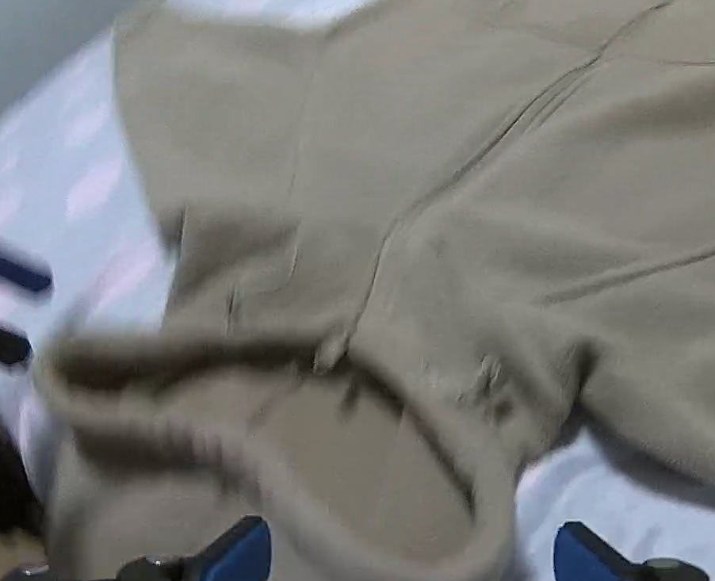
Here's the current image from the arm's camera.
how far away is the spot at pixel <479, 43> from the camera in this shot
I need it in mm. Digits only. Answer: 491
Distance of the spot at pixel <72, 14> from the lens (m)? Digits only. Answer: 1.505
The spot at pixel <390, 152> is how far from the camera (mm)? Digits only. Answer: 392
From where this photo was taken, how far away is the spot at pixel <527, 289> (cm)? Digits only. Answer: 28.6
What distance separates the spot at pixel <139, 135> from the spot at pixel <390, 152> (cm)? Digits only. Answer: 25.9
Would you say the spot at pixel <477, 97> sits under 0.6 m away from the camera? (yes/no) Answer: yes
